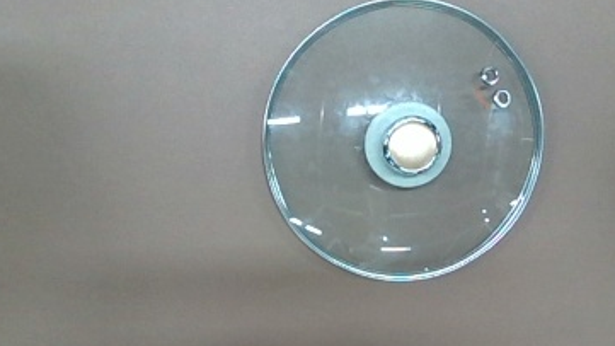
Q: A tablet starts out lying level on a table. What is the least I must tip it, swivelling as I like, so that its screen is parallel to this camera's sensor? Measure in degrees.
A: 5 deg
